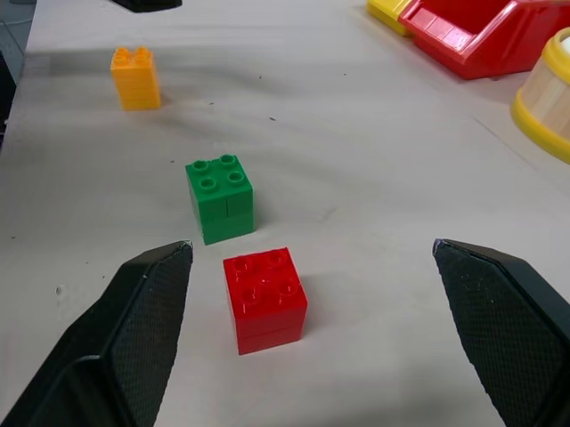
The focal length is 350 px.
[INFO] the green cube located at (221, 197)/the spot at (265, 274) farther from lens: green cube located at (221, 197)
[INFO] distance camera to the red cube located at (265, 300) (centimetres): 14.5
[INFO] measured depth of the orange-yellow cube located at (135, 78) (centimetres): 27.3
